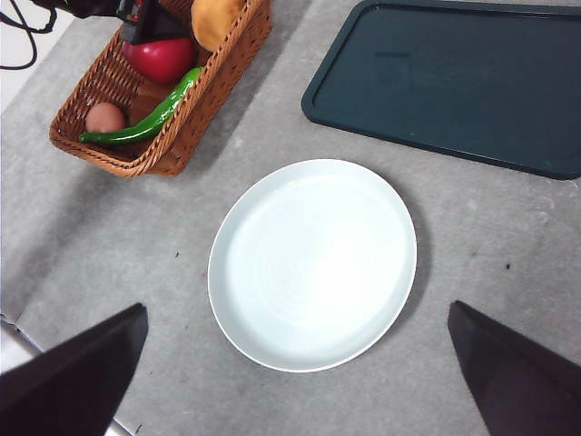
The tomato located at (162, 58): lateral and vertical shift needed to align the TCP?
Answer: Left by 6.2 inches and up by 2.8 inches
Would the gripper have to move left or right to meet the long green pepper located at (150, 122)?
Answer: Left
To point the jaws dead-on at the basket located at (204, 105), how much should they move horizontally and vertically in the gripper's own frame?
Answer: Left by 4.0 inches and up by 0.9 inches
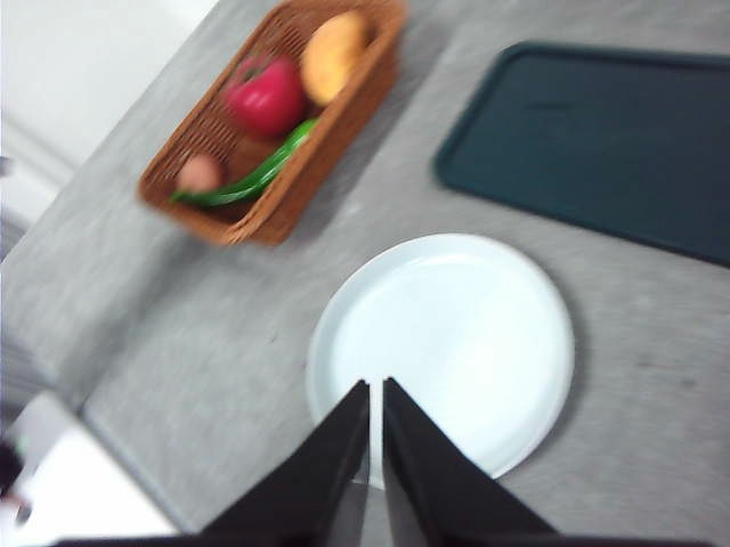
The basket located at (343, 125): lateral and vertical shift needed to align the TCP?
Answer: Left by 1.1 inches and up by 1.0 inches
